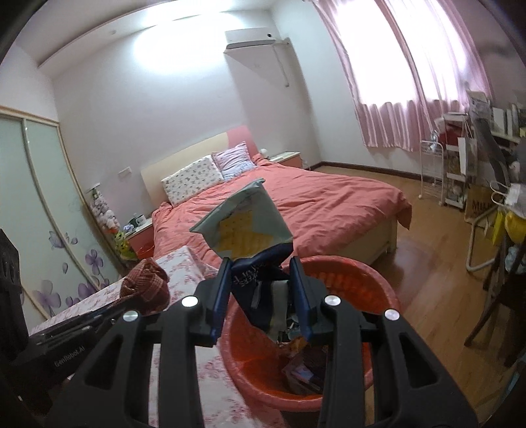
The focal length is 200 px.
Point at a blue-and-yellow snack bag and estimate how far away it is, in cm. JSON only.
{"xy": [247, 227], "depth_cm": 12.3}
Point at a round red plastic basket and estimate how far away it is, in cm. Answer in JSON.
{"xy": [378, 290], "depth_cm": 26.7}
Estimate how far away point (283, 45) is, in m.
2.397
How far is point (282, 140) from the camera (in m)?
2.834
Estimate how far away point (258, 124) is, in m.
2.626
